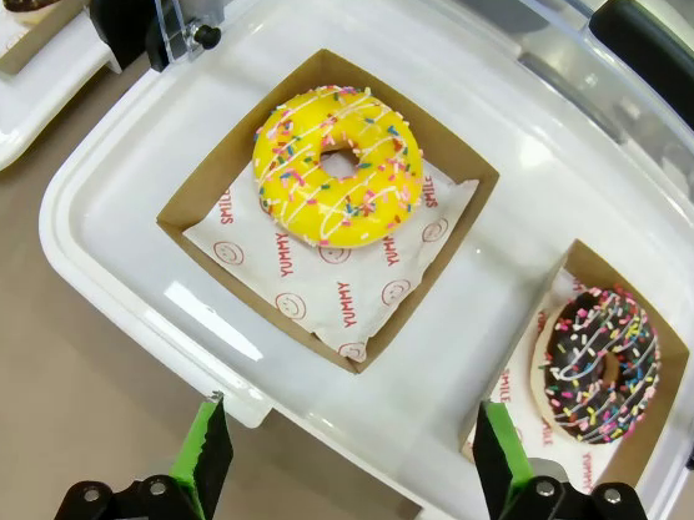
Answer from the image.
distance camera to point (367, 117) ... 9.5 in
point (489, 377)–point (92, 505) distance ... 8.7 in
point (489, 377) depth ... 9.8 in
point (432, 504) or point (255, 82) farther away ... Point (255, 82)
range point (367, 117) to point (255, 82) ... 3.1 in
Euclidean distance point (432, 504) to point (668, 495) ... 7.4 in
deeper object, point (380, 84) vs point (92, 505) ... Point (380, 84)
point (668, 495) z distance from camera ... 9.3 in
